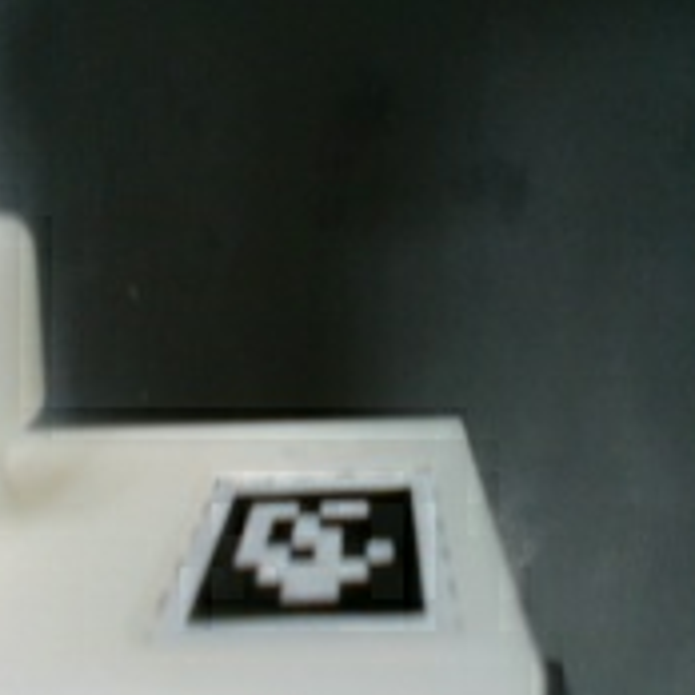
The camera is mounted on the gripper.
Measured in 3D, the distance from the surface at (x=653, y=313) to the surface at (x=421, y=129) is 2.1 inches.
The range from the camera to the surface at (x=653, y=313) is 5.1 inches.
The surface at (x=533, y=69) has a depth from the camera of 4.9 inches.
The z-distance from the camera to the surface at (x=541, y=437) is 5.3 inches.
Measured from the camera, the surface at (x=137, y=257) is 5.3 inches away.
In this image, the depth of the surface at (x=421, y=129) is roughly 5.0 inches.
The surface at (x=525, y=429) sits 5.3 inches from the camera.
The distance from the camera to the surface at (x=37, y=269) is 5.4 inches.
